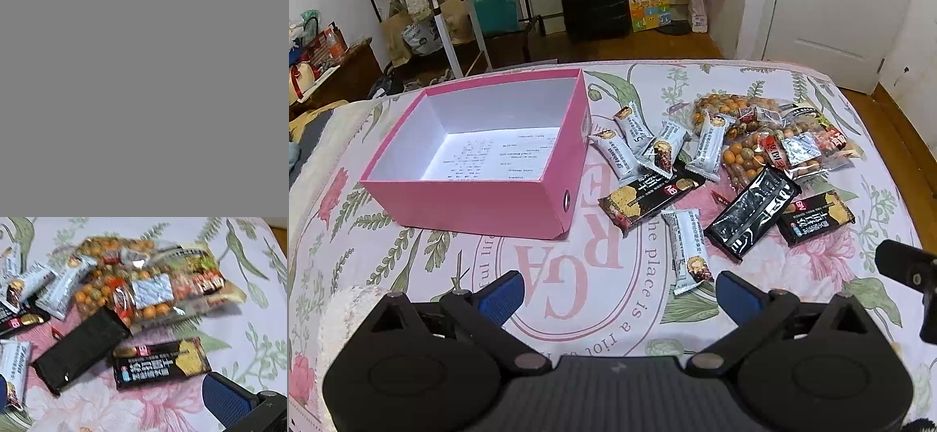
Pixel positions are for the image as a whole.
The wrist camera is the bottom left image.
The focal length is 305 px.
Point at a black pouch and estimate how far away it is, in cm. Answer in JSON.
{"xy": [82, 349], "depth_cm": 35.8}
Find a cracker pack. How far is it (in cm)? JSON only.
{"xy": [162, 363], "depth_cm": 35.8}
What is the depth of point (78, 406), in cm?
34.4
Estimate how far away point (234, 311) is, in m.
0.42
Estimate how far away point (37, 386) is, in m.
0.36
